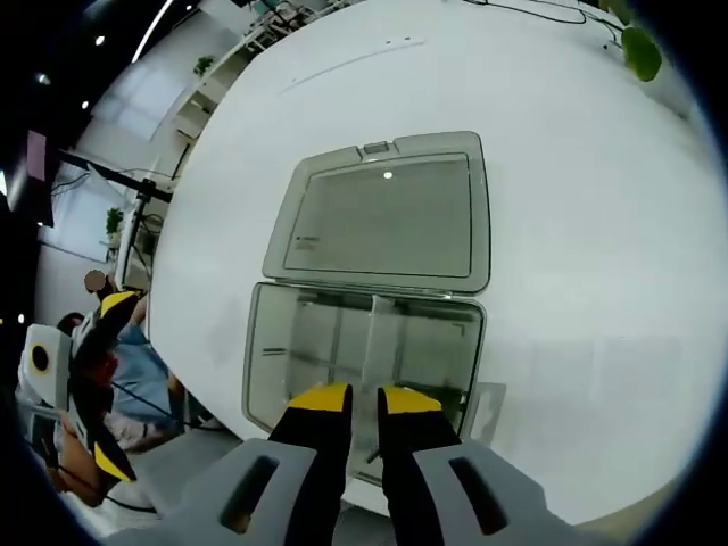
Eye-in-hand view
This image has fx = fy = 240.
Determine the distance from the spot at pixel x=420, y=405 to the spot at pixel x=274, y=122. I need it in m.
Answer: around 0.419 meters
What's the camera's distance to the spot at pixel x=193, y=143 (m)?
Answer: around 3.145 meters
How far is it from the spot at pixel x=491, y=397 over to the spot at pixel x=309, y=278 (m)?
Answer: around 0.138 meters
